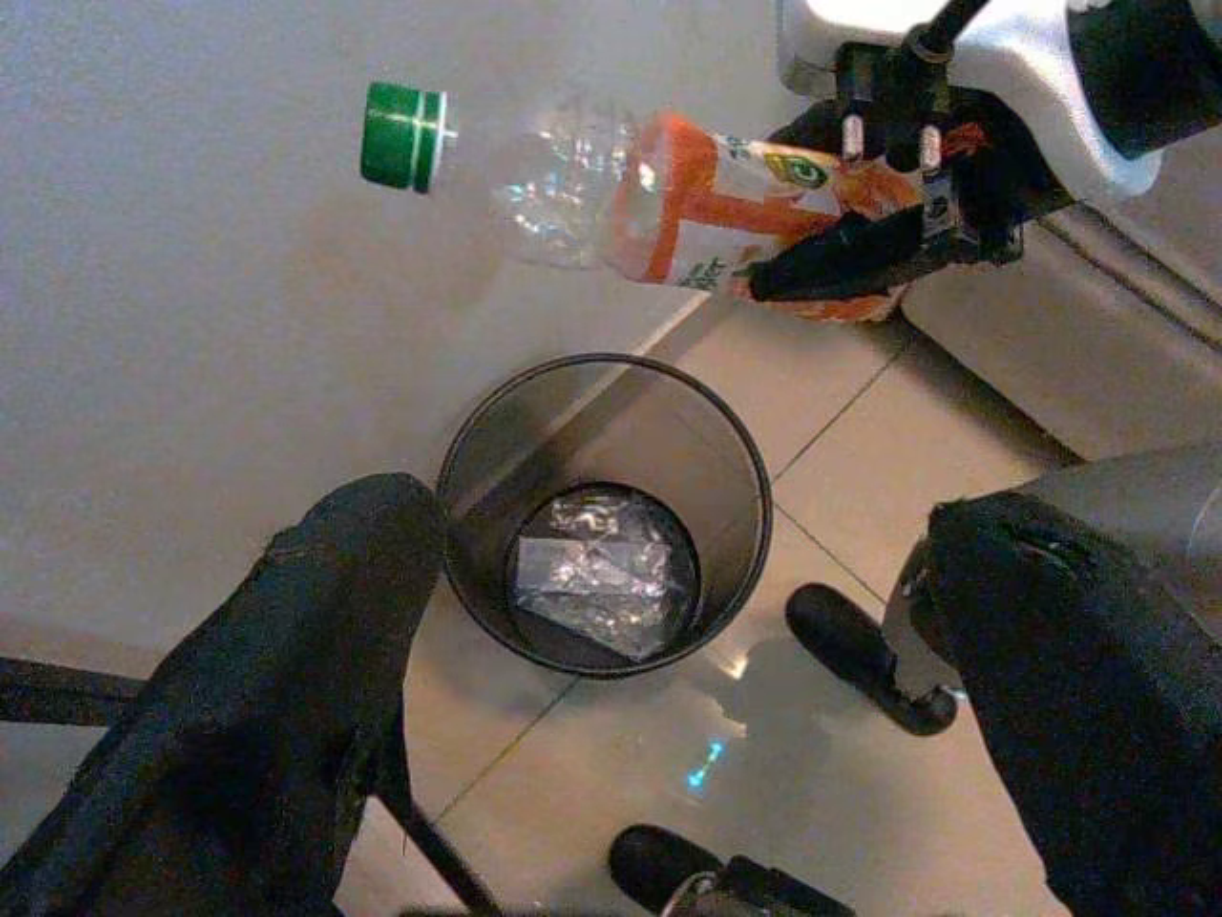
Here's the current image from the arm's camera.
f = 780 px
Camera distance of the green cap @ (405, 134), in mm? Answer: 216 mm
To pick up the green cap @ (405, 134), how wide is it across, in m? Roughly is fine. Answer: 0.02 m
